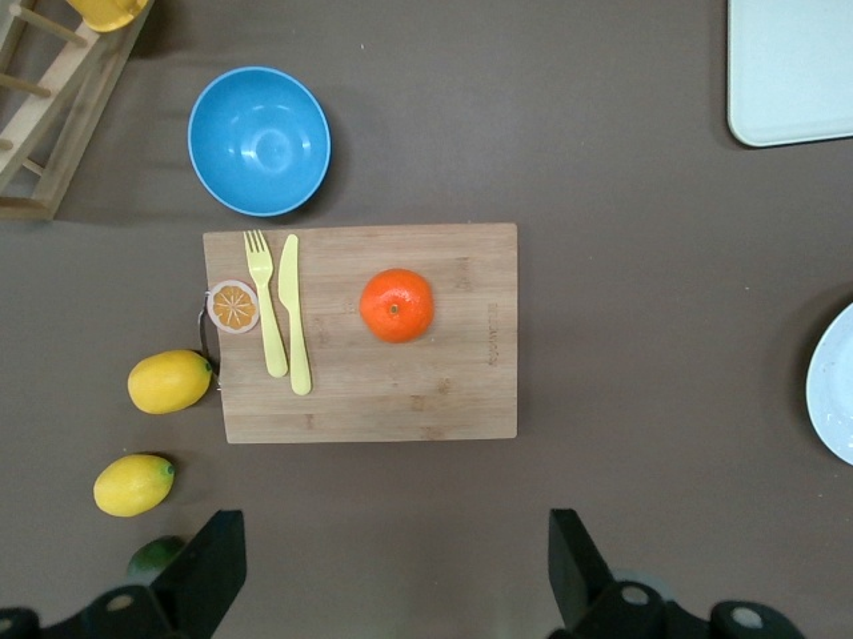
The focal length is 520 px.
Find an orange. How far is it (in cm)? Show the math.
Position in the image: (395, 306)
Opposite edges: (360, 305), (433, 305)
Size in the image = 433 - 360 = 73 px
Physical size ≈ 7.2 cm
Depth = focal length * physical size / size in the image = 520 * 7.2 / 73 = 51.3 cm
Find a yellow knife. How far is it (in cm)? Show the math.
Position in the image: (288, 266)
Opposite edges: (286, 242), (300, 394)
Size in the image = sqrt((300 - 286)^2 + (394 - 242)^2) = 153 px
Physical size ≈ 16.5 cm
Depth = focal length * physical size / size in the image = 520 * 16.5 / 153 = 56.1 cm
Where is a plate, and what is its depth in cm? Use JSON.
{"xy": [831, 369], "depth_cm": 56.4}
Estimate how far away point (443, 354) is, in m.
0.56
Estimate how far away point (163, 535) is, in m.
0.62
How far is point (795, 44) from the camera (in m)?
0.51
